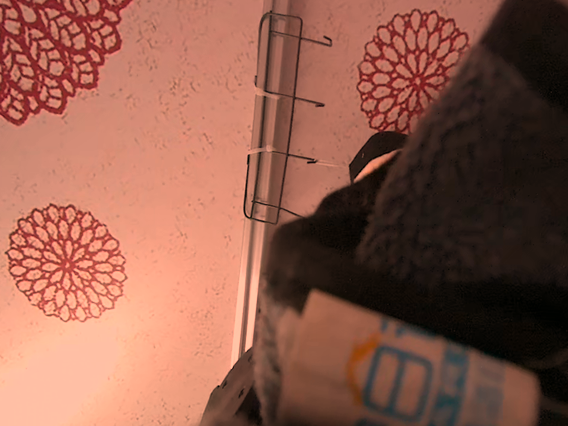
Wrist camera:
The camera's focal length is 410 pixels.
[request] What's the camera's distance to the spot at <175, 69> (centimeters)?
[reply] 57.9
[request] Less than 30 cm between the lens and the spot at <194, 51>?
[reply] no
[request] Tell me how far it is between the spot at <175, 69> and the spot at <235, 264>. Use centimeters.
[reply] 26.5
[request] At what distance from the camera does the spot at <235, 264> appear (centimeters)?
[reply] 62.6
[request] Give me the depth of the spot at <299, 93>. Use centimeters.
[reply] 56.5
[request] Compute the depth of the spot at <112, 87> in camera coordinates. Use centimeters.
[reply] 59.3
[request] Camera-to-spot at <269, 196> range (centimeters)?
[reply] 57.1
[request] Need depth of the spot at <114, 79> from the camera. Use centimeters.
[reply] 59.0
